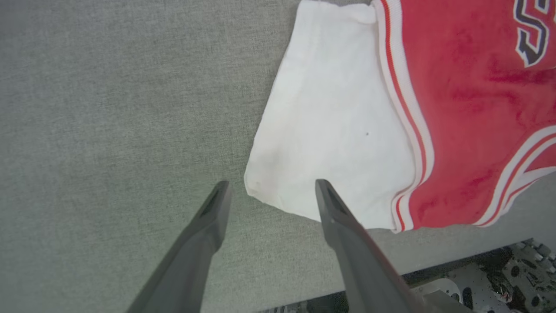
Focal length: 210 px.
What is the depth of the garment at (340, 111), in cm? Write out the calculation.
Actual span ≈ 10.7 cm
Edges: (271, 92), (404, 130)
Span in the image = sqrt((404 - 271)^2 + (130 - 92)^2) = 138 px
Distance = focal length * actual span / span in the image = 210 * 10.7 / 138 = 16.3 cm
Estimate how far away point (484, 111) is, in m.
0.17
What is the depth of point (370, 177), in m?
0.16
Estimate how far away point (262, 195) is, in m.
0.16
